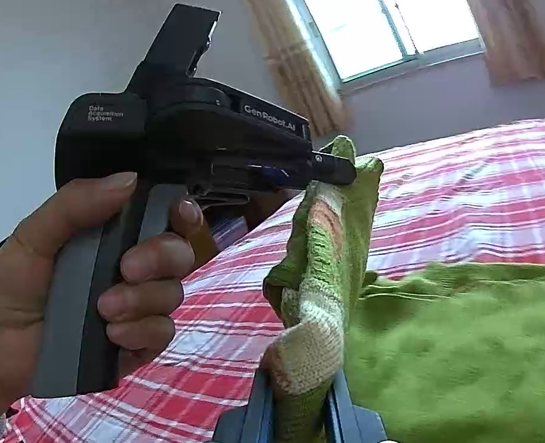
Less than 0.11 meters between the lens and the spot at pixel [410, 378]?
no

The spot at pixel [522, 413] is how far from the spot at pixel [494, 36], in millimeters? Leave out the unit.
2027

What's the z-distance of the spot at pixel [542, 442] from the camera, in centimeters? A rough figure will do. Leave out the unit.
13

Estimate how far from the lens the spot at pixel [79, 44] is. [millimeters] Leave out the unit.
2074

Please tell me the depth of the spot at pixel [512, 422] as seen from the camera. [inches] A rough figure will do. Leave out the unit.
6

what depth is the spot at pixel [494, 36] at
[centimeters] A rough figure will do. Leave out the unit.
151

